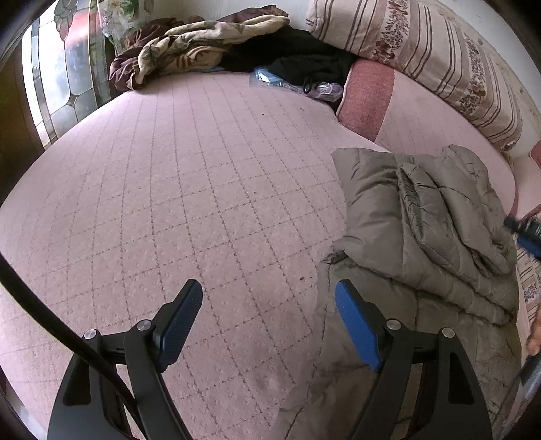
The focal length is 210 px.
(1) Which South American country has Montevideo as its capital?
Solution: Montevideo is the capital of Uruguay.
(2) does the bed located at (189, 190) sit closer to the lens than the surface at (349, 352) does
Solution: no
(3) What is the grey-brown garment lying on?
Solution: It is lying on a pale pink quilted bed cover.
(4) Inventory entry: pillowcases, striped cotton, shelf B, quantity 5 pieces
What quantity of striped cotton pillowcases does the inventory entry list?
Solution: The entry lists 5 pieces.
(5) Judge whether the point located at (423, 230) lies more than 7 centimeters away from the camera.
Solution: yes
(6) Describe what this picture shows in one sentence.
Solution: A pale pink quilted surface like a bed holds a grey-brown garment on the right and a pile of fabrics at the back, with dark gripper fingers in the foreground.
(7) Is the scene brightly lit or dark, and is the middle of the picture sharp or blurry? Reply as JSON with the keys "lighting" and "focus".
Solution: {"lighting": "bright", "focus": "sharp"}
